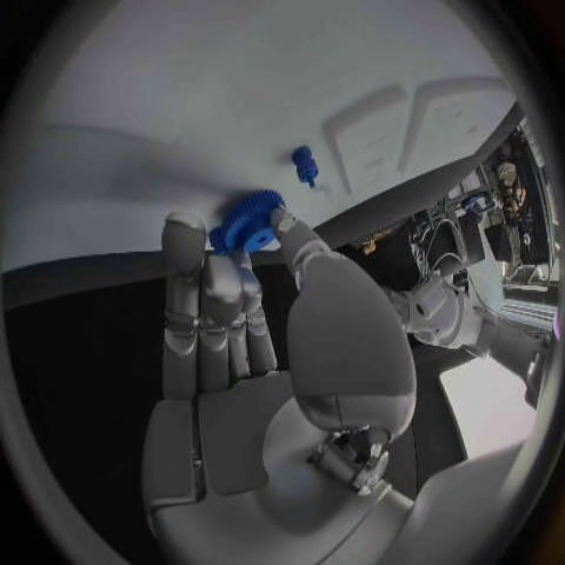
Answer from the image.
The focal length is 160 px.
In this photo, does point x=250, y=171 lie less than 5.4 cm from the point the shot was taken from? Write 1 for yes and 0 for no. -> 0
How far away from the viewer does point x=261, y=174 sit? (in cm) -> It's roughly 9.9 cm from the lens.
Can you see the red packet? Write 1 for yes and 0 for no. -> 0
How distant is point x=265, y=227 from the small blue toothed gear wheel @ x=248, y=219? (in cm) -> approx 1.4 cm
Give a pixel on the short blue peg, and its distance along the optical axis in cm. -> x=306, y=163, 8.5 cm
